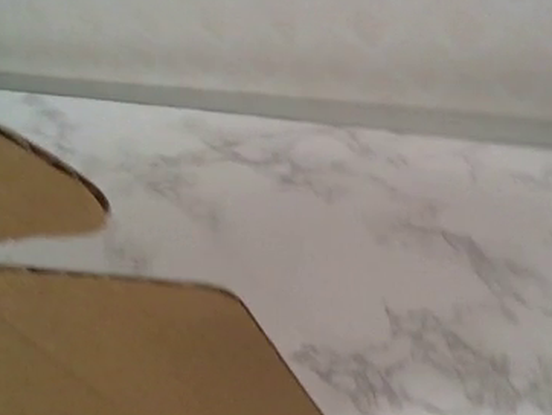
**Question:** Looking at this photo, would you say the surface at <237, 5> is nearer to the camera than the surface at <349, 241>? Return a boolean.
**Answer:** false

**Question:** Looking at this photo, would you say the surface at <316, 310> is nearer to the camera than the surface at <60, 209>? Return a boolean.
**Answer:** false

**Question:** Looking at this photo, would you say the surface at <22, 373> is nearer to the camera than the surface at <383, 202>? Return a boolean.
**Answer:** true

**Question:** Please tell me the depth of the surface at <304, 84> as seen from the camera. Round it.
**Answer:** Its depth is about 47 centimetres.

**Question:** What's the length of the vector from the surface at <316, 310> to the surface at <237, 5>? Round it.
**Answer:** About 23 centimetres apart.

